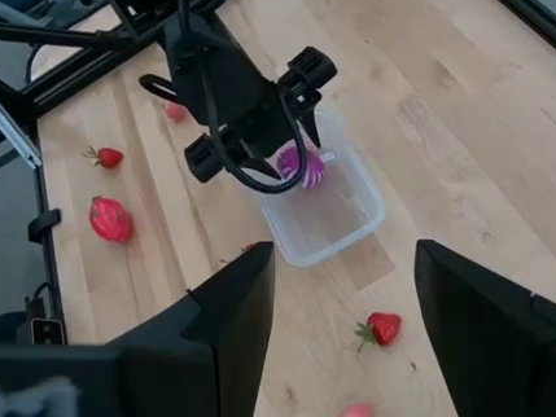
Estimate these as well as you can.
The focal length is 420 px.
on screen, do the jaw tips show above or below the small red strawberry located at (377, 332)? above
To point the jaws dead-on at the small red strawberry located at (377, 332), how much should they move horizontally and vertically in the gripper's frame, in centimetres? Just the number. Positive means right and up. [+6.3, -22.3]
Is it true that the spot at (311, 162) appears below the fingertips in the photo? no
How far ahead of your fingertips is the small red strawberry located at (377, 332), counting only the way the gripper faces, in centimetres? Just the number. 24.0
